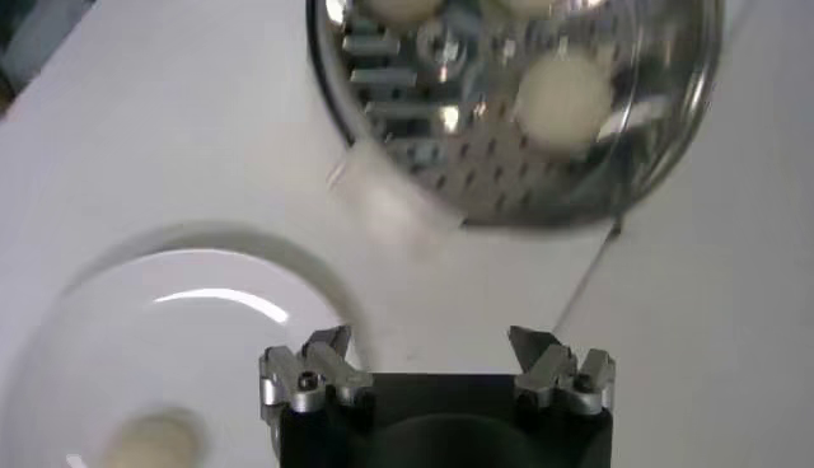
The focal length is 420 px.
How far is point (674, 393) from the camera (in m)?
0.61
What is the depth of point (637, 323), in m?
0.58
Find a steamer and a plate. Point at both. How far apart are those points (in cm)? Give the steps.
Steamer: pixel (510, 178), depth: about 34.7 cm
Plate: pixel (191, 331), depth: about 41.1 cm
Difference across the image: about 32.9 cm
Depth difference = 41.1 - 34.7 = 6.4 cm
Straight-line distance = sqrt(difference across the image^2 + depth difference^2) = sqrt(32.9^2 + 6.4^2) = 33.5 cm
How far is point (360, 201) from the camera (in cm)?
26.8
